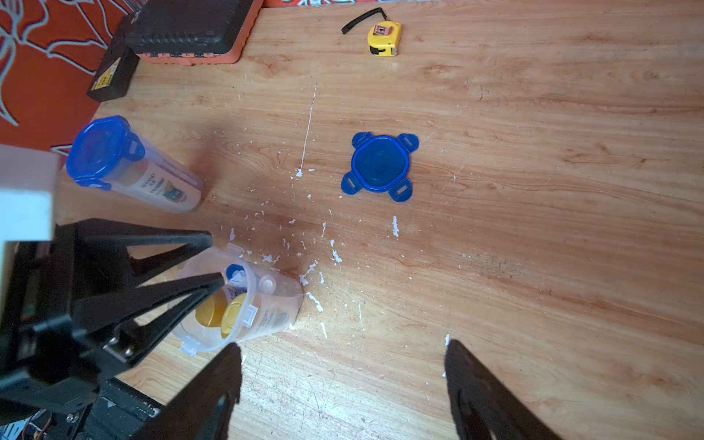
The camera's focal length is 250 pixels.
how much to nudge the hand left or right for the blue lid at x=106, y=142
11.6 inches to the left.
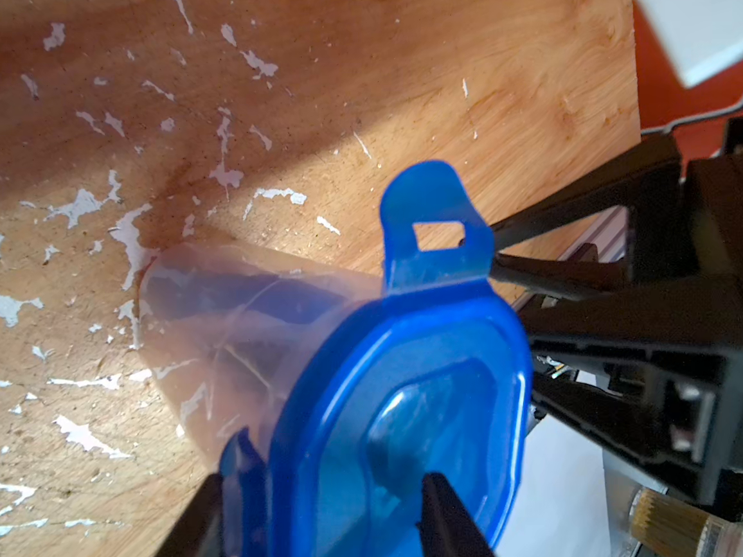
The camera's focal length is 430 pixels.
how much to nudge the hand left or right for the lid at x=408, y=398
0.7 inches to the right.
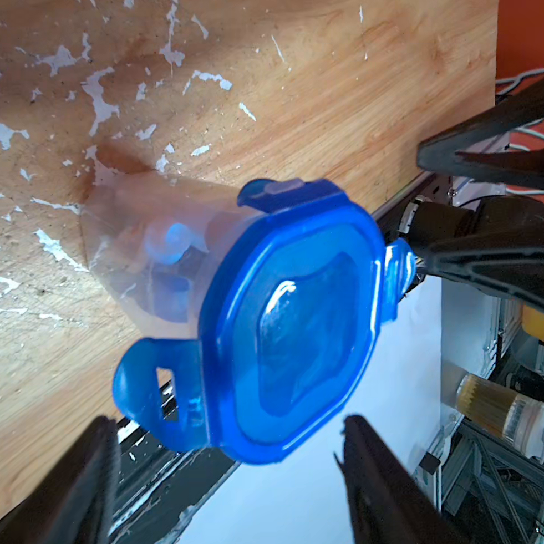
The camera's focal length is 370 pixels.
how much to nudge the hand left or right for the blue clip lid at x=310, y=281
1.0 inches to the right.
